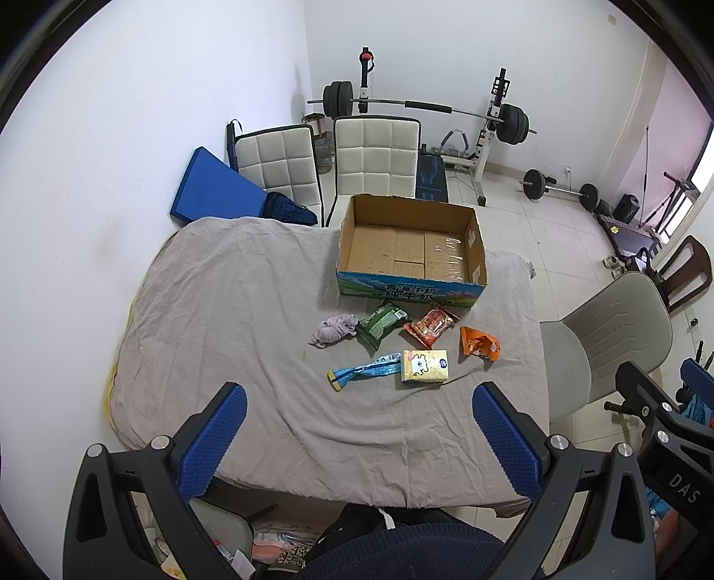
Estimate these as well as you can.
Is the separation between the crumpled purple cloth and the camera under 1 m?

Yes

Estimate the distance between the camera and the spot at pixel (412, 485).

Roughly 0.446 m

Point to a yellow tissue pack.

(425, 366)

Tell me the distance between the red packet seen at (431, 327) and the spot at pixel (234, 309).

Roughly 0.486 m

Find an orange packet and give the pixel.

(480, 342)

